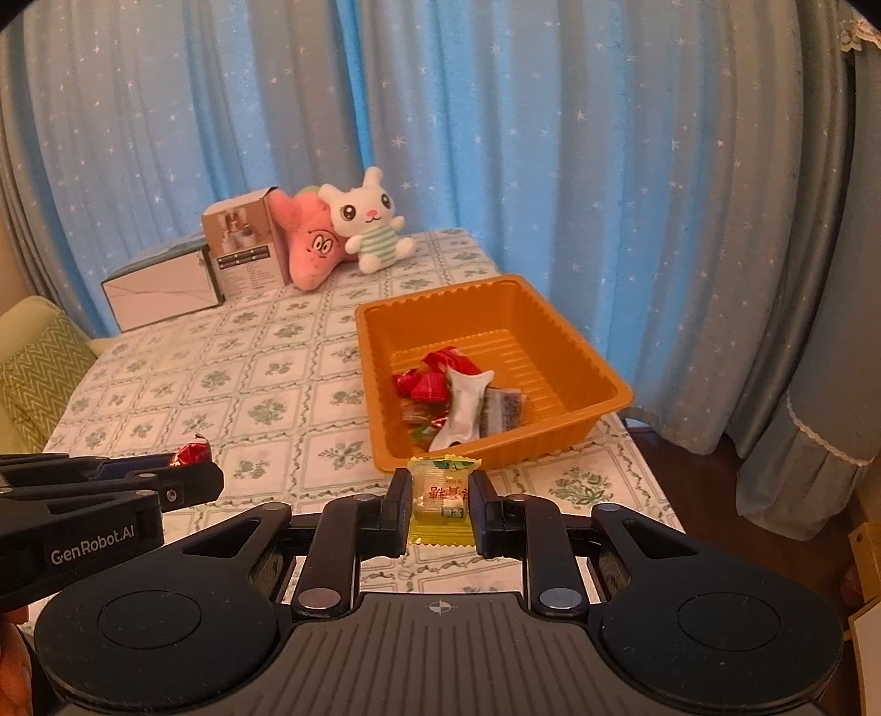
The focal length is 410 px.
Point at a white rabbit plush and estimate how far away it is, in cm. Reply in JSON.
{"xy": [362, 215], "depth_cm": 67.1}
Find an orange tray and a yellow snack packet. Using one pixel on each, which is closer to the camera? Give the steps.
Orange tray: pixel (500, 321), depth ~ 53.0 cm
Yellow snack packet: pixel (439, 520), depth ~ 12.3 cm
Comparison: 12.3 < 53.0
Answer: yellow snack packet
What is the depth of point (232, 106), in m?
0.747
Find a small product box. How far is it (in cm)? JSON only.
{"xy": [249, 252], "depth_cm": 69.3}
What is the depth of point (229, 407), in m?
0.471
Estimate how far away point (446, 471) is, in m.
0.135
